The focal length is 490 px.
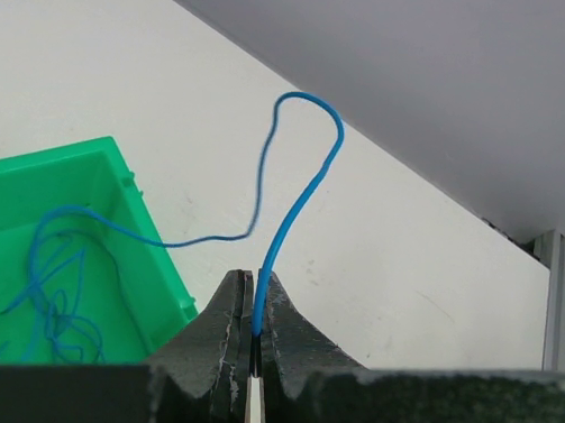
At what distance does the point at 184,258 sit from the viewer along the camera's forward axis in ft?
1.23

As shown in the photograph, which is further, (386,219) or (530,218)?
(530,218)

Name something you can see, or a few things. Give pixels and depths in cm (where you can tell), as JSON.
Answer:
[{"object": "green bin", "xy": [2, 178], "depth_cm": 26.6}, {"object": "thin blue cable", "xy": [313, 186]}]

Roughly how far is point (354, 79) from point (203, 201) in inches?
9.56

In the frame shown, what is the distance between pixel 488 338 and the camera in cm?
47.1

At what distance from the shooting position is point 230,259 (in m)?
0.39

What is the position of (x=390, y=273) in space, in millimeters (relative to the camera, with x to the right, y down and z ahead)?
(99, 57, 455)

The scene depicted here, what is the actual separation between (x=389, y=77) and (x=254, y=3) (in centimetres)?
16.4

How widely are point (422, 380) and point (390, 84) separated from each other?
0.53m

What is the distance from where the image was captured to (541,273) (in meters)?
0.55

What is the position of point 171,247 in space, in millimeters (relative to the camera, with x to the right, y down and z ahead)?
(-86, 28, 372)

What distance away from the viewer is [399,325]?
43.2 cm

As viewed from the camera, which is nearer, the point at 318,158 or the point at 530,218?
the point at 318,158

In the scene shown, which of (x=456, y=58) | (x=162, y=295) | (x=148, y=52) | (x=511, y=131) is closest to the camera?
(x=162, y=295)

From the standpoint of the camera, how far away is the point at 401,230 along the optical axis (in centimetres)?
48.8

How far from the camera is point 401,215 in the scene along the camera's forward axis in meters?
0.50

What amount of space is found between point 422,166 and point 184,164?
0.31m

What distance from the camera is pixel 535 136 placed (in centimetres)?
52.1
